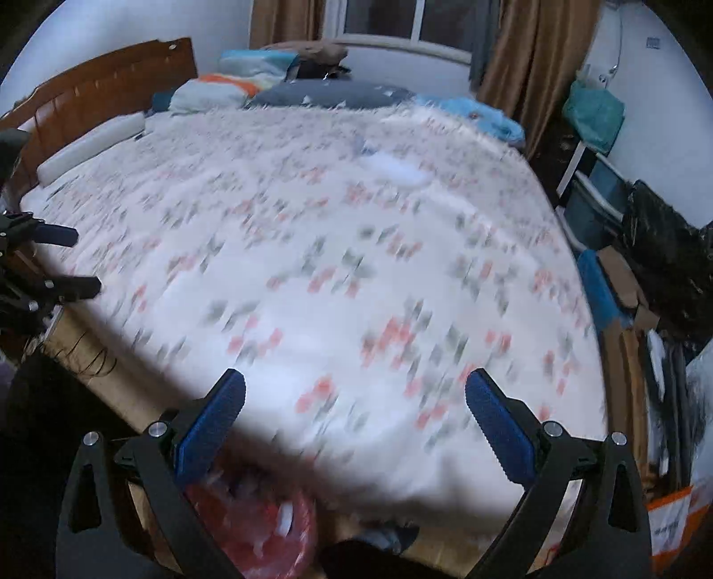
- Is the spot at pixel (269, 300) out past 6.7 in from the camera?
- yes
- farther from camera: the spot at pixel (346, 152) than the spot at pixel (399, 240)?
- yes
- Tell which is farther away: the spot at pixel (239, 417) or the spot at pixel (226, 295).
- the spot at pixel (226, 295)
- So how far away from us is the spot at pixel (507, 218) in this picture? No need to be exact.
- 16 in
- Distance of the spot at pixel (321, 188) from the lens? No need to be exact.
- 16 in
- how far between the spot at pixel (239, 417) and the spot at pixel (321, 188)
No need to be exact.
- 13 in
- Distance between the spot at pixel (346, 152) and the spot at pixel (226, 295) please
No need to be exact.
- 16 in
